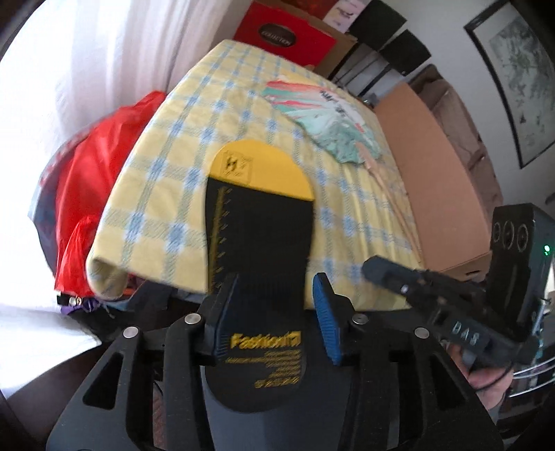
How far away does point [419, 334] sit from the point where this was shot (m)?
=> 0.063 m
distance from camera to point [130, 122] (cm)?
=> 24.0 cm
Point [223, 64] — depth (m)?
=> 0.229 m
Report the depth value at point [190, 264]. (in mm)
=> 125 mm
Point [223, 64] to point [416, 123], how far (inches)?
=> 13.3 in
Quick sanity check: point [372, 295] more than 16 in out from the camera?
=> No
